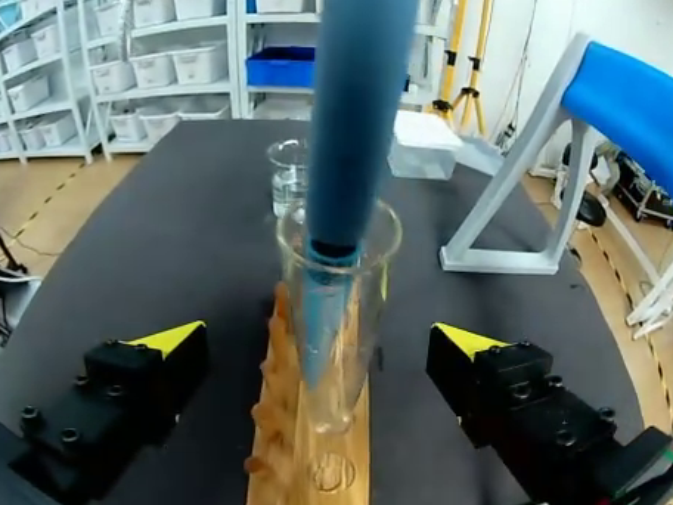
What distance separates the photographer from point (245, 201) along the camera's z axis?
39.6cm

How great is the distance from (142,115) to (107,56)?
0.887 meters

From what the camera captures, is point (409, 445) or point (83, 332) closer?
point (409, 445)

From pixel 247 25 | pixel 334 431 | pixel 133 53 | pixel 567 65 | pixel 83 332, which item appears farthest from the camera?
pixel 133 53

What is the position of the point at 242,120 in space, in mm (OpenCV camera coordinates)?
(-199, -278, 598)

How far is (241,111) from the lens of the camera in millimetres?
1657

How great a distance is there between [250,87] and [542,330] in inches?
68.73

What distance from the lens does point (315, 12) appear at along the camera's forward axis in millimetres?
1302

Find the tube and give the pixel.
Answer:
(362,330)

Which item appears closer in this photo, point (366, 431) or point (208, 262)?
point (366, 431)

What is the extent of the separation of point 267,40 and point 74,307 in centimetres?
219.4

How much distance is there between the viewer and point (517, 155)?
9.33 inches

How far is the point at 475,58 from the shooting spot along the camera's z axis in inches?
56.15

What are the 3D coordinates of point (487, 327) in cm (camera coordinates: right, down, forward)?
(14.9, 7.7, 27.7)

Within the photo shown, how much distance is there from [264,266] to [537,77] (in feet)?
8.677

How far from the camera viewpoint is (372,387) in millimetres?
234

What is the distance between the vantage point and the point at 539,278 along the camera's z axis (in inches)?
12.76

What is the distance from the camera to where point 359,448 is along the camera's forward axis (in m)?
0.126
